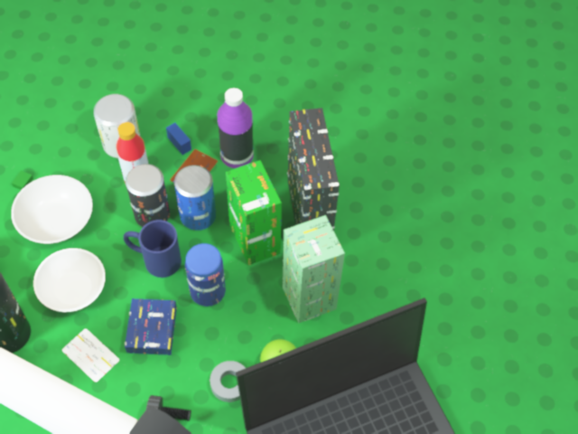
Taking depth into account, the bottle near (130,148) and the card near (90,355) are 0.4 m apart.
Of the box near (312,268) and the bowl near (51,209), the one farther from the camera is the bowl.
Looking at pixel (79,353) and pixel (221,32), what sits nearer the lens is pixel (79,353).
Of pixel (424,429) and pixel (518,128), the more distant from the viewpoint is pixel (518,128).
